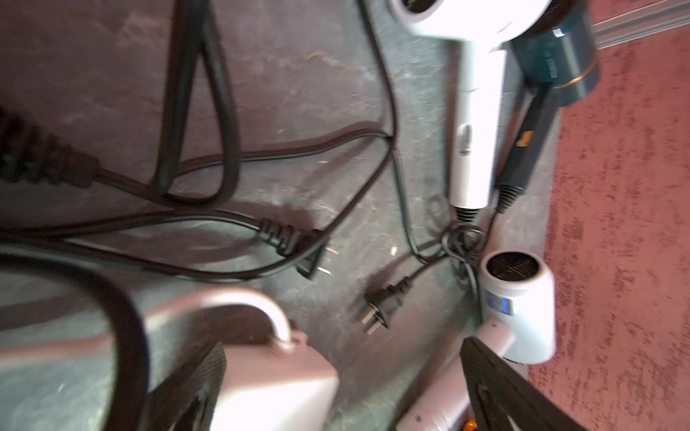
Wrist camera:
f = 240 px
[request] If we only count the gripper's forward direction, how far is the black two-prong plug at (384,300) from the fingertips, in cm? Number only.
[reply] 7.7
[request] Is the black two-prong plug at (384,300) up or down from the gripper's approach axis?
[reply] down
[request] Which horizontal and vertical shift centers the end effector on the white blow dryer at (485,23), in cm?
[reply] 10.1 to the right; 12.4 up
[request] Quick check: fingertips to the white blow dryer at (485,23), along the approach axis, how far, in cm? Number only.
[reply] 14.7
